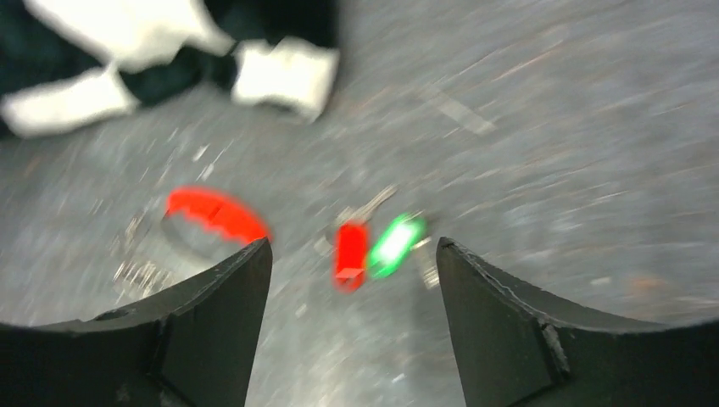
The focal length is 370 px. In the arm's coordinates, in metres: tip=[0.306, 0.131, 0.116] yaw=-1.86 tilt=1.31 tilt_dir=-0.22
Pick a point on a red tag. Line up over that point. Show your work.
Red tag: at (353, 232)
Spot straight below the gripper: (399, 291)
Gap right in the image ≈ -0.030 m
Gap up in the image ≈ 0.042 m
Image right, in the arm's axes = (cos(yaw), sin(yaw)) = (cos(-1.86), sin(-1.86)) = (-0.285, -0.958)
Image up, in the arm's axes = (-sin(yaw), cos(yaw)) = (0.958, -0.285)
Move = gap right × image right + gap up × image up = -0.030 × (-0.285, -0.958) + 0.042 × (0.958, -0.285) = (0.049, 0.017) m
Target = tip + move = (0.306, 0.131) + (0.049, 0.017) = (0.355, 0.148) m
Distance to move = √(0.049² + 0.017²) = 0.052 m
Lined up to begin with (within 0.02 m)? 0.052 ≥ 0.02, so no
